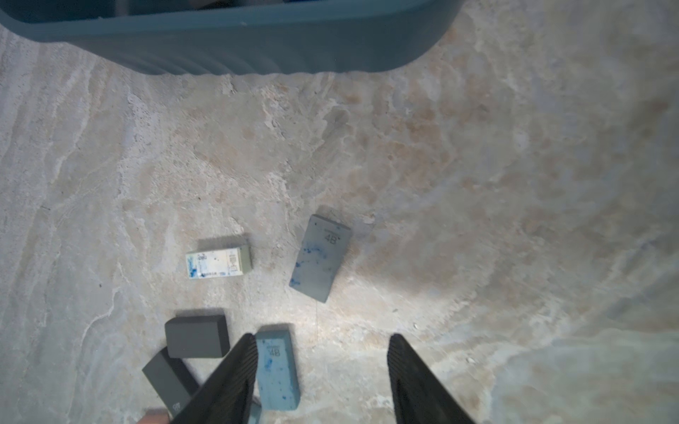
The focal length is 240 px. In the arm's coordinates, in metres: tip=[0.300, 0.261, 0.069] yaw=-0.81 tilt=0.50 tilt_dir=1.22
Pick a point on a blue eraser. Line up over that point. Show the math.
Blue eraser: at (277, 368)
Spot straight below the gripper: (346, 297)
Error right in the picture ~ -0.042 m
Error up in the picture ~ -0.044 m
Picture right, in the arm's axes = (cos(yaw), sin(yaw)) = (cos(-0.81), sin(-0.81)) = (0.689, -0.724)
Picture up, in the arm's axes = (-sin(yaw), cos(yaw)) = (0.724, 0.689)
Move = error right * picture right + error up * picture up = -0.042 * (0.689, -0.724) + (-0.044) * (0.724, 0.689) = (-0.061, 0.000) m
Target = tip + move = (0.300, 0.261) + (-0.061, 0.000) = (0.239, 0.261) m
Length of the move = sqrt((-0.061)**2 + 0.000**2) = 0.061 m
Lined up before the move (within 0.02 m)? 0.061 >= 0.02, so no
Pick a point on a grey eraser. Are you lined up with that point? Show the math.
Grey eraser: at (319, 259)
Spot straight below the gripper: (346, 297)
Error right in the picture ~ -0.015 m
Error up in the picture ~ 0.024 m
Picture right, in the arm's axes = (cos(yaw), sin(yaw)) = (cos(-0.81), sin(-0.81)) = (0.689, -0.724)
Picture up, in the arm's axes = (-sin(yaw), cos(yaw)) = (0.724, 0.689)
Move = error right * picture right + error up * picture up = -0.015 * (0.689, -0.724) + 0.024 * (0.724, 0.689) = (0.007, 0.027) m
Target = tip + move = (0.300, 0.261) + (0.007, 0.027) = (0.307, 0.288) m
Length of the move = sqrt(0.007**2 + 0.027**2) = 0.028 m
Lined up (within 0.02 m)? 0.028 >= 0.02, so no
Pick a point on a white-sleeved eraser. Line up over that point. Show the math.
White-sleeved eraser: at (218, 262)
Spot straight below the gripper: (346, 297)
Error right in the picture ~ -0.080 m
Error up in the picture ~ 0.019 m
Picture right, in the arm's axes = (cos(yaw), sin(yaw)) = (cos(-0.81), sin(-0.81)) = (0.689, -0.724)
Picture up, in the arm's axes = (-sin(yaw), cos(yaw)) = (0.724, 0.689)
Move = error right * picture right + error up * picture up = -0.080 * (0.689, -0.724) + 0.019 * (0.724, 0.689) = (-0.041, 0.071) m
Target = tip + move = (0.300, 0.261) + (-0.041, 0.071) = (0.259, 0.332) m
Length of the move = sqrt((-0.041)**2 + 0.071**2) = 0.082 m
Lined up before the move (within 0.02 m)? 0.082 >= 0.02, so no
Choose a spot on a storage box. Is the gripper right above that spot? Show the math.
Storage box: at (257, 48)
Spot straight below the gripper: (346, 297)
Error right in the picture ~ -0.033 m
Error up in the picture ~ 0.118 m
Picture right, in the arm's axes = (cos(yaw), sin(yaw)) = (cos(-0.81), sin(-0.81)) = (0.689, -0.724)
Picture up, in the arm's axes = (-sin(yaw), cos(yaw)) = (0.724, 0.689)
Move = error right * picture right + error up * picture up = -0.033 * (0.689, -0.724) + 0.118 * (0.724, 0.689) = (0.063, 0.105) m
Target = tip + move = (0.300, 0.261) + (0.063, 0.105) = (0.363, 0.366) m
Length of the move = sqrt(0.063**2 + 0.105**2) = 0.122 m
Lined up (within 0.02 m)? 0.122 >= 0.02, so no
